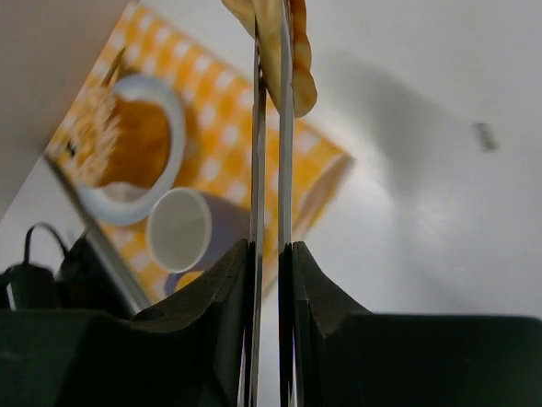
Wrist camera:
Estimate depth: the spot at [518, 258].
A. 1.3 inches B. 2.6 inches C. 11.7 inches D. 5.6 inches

C

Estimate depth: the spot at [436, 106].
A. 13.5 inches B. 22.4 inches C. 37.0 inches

A

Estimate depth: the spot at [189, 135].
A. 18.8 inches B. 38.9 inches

A

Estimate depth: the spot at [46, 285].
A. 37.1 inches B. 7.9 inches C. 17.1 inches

C

